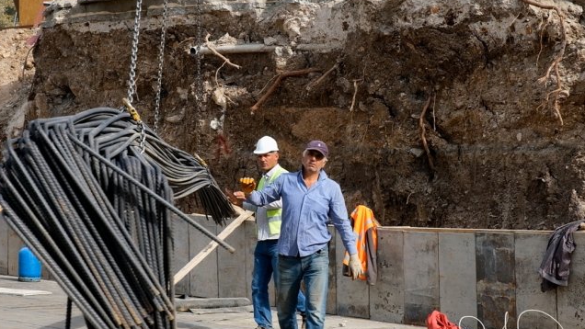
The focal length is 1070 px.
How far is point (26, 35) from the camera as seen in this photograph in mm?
28050

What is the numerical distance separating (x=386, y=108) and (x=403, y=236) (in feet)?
15.6

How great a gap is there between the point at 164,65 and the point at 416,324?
9.12 metres

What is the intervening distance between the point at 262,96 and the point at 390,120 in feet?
8.27

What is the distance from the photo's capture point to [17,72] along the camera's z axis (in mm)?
26380

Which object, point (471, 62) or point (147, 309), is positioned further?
point (471, 62)

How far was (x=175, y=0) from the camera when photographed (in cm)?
1942

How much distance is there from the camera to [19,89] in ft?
82.5

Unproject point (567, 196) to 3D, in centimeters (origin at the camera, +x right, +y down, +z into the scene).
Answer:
(371, 43, 1445)

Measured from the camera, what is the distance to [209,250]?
13109 millimetres

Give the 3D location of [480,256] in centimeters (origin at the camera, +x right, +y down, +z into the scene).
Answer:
(201, 99, 1145)

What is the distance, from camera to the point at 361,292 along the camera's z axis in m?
12.5

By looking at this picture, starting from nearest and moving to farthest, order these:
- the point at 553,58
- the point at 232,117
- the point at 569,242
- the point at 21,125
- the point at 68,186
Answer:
the point at 68,186, the point at 569,242, the point at 553,58, the point at 232,117, the point at 21,125

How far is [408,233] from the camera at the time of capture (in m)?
12.0

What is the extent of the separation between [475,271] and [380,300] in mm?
1295

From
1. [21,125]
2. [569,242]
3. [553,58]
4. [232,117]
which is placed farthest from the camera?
[21,125]

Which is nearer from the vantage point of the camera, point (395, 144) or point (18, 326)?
point (18, 326)

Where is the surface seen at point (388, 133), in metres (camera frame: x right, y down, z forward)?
(1.48, -0.47, 16.50)

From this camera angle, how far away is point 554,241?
10757mm

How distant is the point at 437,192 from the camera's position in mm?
15894

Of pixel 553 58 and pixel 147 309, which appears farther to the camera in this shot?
pixel 553 58

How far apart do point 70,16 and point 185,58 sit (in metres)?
3.62

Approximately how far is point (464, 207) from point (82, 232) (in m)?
9.68
